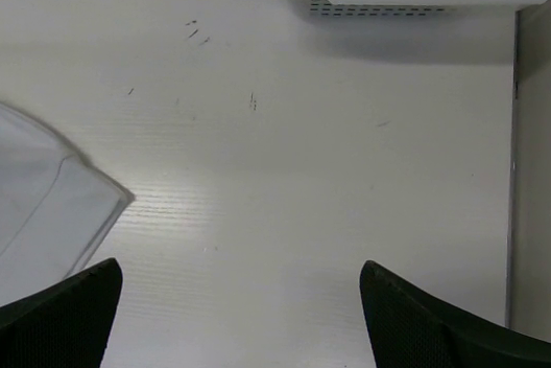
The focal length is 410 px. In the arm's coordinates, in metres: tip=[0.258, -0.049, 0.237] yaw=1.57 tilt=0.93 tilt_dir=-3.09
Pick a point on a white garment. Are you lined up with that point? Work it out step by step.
White garment: pixel (13, 212)
Going straight down, the gripper lands at: (269, 252)
Offset right in the picture ≈ -0.247 m
Offset up in the picture ≈ 0.036 m
Picture right, in the arm's axes = (cos(yaw), sin(yaw)) = (cos(1.57), sin(1.57)) = (0.001, 1.000)
Picture up, in the arm's axes = (-sin(yaw), cos(yaw)) = (-1.000, 0.001)
Move = offset right * picture right + offset up * picture up = -0.247 * (0.001, 1.000) + 0.036 * (-1.000, 0.001) = (-0.036, -0.247) m
Goal = tip + move = (0.258, -0.049) + (-0.036, -0.247) = (0.222, -0.296) m
Distance to move = sqrt((-0.036)^2 + (-0.247)^2) = 0.250 m
Lined up (within 0.02 m)? 0.250 >= 0.02, so no
